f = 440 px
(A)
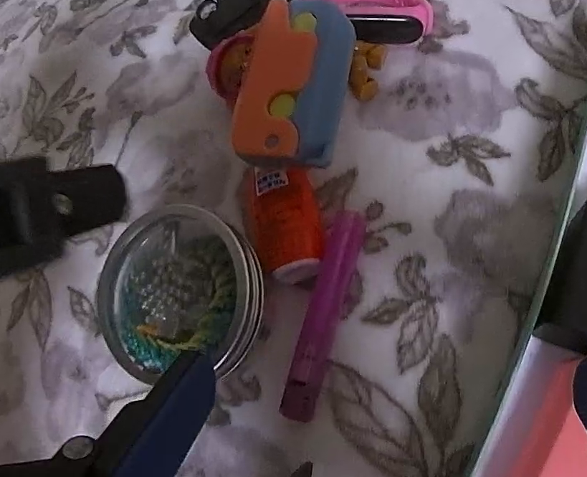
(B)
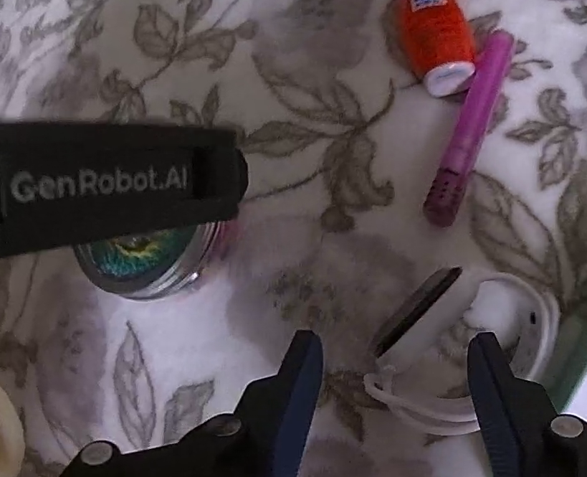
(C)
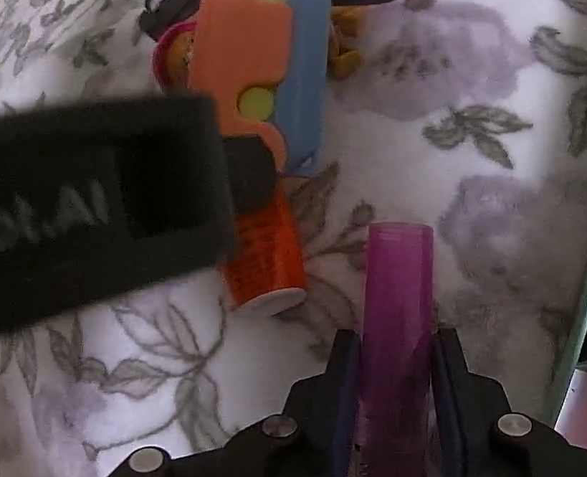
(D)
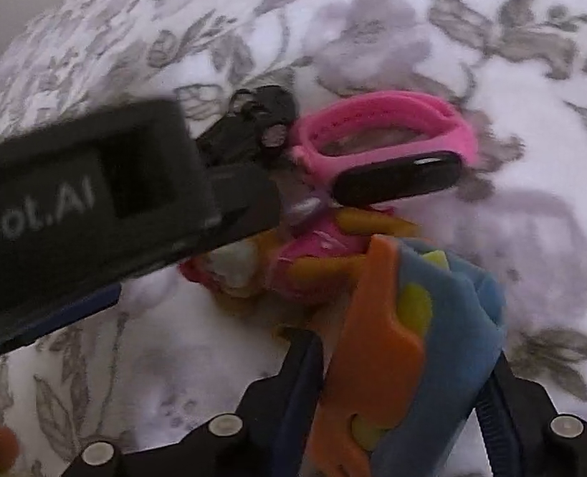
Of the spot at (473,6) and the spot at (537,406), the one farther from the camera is the spot at (473,6).
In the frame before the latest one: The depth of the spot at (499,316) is one hundred sixteen millimetres.
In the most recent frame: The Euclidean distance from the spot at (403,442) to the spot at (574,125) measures one hundred twenty-five millimetres.
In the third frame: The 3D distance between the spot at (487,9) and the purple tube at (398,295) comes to one hundred fifteen millimetres.
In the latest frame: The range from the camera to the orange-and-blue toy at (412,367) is eighty-nine millimetres.
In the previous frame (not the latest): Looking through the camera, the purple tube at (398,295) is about one hundred seventeen millimetres away.
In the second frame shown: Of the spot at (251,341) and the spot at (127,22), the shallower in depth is the spot at (251,341).
